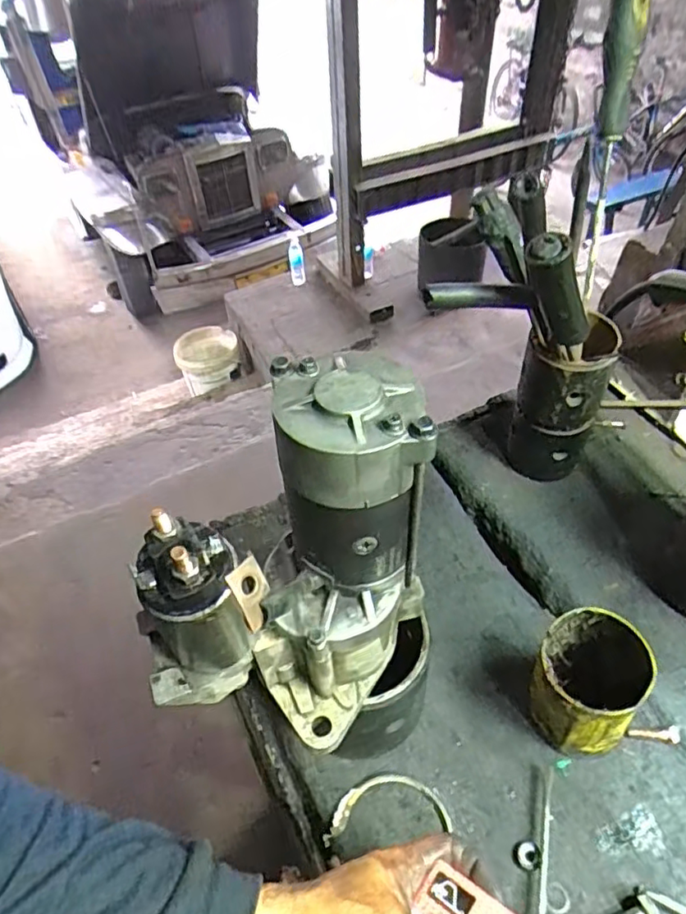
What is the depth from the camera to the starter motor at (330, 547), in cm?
36.4
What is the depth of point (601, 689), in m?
0.42
